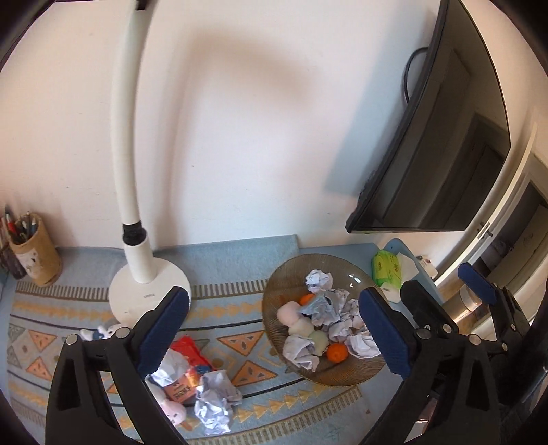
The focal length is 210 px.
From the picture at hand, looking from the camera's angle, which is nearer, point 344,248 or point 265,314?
point 265,314

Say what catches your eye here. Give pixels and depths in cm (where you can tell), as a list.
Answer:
- brown ribbed glass bowl (284, 277)
- pink toy (171, 409)
- metal cylinder (469, 301)
- pen holder (34, 253)
- red packet (190, 354): 25.8 cm
- white desk lamp (137, 260): 28.0 cm

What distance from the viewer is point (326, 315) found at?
0.34m

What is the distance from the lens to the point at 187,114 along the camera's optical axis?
24.0 centimetres

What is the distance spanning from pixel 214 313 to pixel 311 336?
177mm

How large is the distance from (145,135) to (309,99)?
247mm

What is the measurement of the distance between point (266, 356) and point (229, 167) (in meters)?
0.32

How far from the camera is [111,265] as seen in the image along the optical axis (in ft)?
1.08

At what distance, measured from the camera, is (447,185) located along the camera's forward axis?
0.39 metres

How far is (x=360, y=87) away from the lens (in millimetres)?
274

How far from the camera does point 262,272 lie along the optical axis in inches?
17.50

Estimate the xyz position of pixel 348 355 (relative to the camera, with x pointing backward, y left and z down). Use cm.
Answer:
(-32.7, -14.3, 24.1)

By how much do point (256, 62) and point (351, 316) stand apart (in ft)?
1.49

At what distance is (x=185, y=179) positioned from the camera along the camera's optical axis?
1.016 ft

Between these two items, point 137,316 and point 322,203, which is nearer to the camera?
point 137,316

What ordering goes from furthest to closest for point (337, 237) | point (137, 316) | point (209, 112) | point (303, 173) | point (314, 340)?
point (337, 237) > point (303, 173) > point (314, 340) > point (137, 316) > point (209, 112)

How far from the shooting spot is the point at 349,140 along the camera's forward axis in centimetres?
34.9

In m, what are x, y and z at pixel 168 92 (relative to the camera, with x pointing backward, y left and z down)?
(-0.207, 0.135, -0.177)
